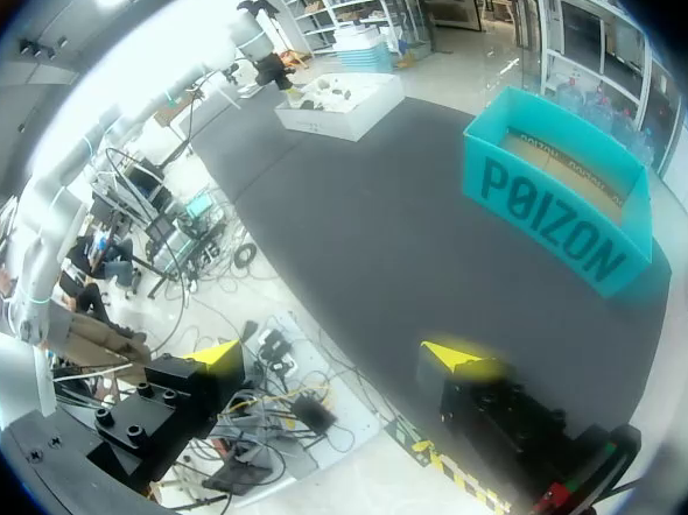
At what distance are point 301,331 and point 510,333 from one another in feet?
3.314

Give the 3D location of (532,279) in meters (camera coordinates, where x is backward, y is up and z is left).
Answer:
(-0.347, -0.039, -0.341)

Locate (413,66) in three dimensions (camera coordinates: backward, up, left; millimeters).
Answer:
(-2412, 2486, -940)

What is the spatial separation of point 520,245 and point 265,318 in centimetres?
134.5

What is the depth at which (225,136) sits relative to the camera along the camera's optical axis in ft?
3.541

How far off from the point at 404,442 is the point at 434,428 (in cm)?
80.9

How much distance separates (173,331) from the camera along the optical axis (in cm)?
162.3

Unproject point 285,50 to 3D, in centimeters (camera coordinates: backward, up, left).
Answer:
(-360.4, 424.9, 115.0)

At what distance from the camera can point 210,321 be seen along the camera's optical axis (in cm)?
152.5

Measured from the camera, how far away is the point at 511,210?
38.0cm

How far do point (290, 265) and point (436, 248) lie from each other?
0.308 meters

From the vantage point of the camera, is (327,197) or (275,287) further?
(275,287)

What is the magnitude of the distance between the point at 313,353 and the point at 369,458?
0.594m

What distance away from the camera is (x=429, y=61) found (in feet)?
7.907

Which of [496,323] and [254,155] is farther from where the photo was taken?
[254,155]

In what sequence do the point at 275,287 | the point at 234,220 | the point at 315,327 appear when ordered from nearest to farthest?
1. the point at 315,327
2. the point at 275,287
3. the point at 234,220

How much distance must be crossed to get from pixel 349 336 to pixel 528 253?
1.227ft

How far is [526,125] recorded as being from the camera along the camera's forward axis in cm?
42.8

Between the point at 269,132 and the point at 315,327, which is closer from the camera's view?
the point at 269,132

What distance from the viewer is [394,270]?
0.449 meters

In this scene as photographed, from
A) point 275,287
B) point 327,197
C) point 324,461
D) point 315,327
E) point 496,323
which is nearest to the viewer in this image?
point 496,323

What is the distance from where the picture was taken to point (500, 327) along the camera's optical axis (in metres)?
0.336

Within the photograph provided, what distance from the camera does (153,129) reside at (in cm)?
309.3
